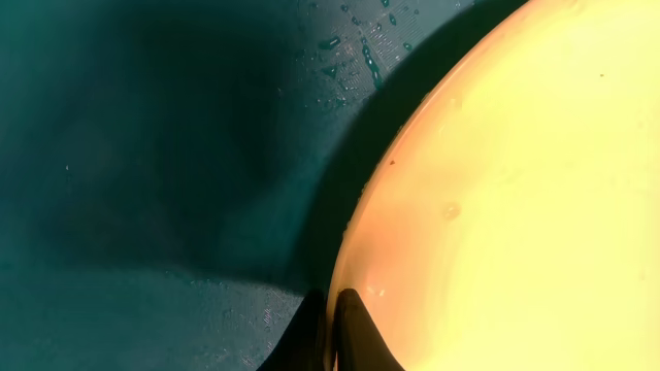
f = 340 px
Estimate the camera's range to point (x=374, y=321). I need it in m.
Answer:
about 0.100 m
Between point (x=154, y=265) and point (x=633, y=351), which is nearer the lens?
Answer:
point (x=154, y=265)
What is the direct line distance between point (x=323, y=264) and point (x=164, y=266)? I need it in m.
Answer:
about 0.044 m
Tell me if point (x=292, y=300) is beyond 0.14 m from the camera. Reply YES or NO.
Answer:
NO
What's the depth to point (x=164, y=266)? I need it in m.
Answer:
about 0.092 m
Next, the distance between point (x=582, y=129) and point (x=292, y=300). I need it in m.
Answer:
about 0.093 m
